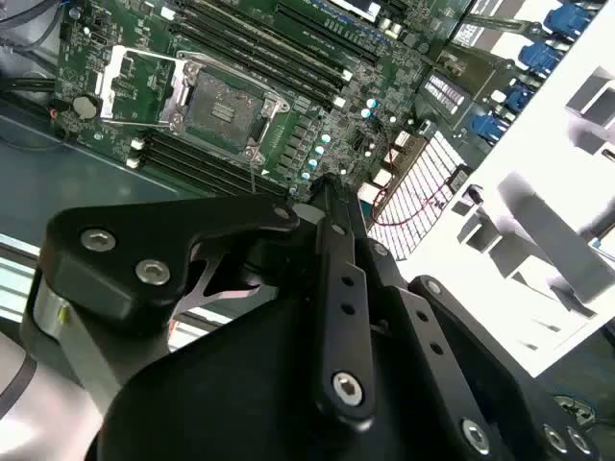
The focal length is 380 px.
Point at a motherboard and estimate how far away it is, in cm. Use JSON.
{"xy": [218, 96], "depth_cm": 33.0}
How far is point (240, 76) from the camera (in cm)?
32.1
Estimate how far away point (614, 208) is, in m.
0.390
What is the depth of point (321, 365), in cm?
6.7
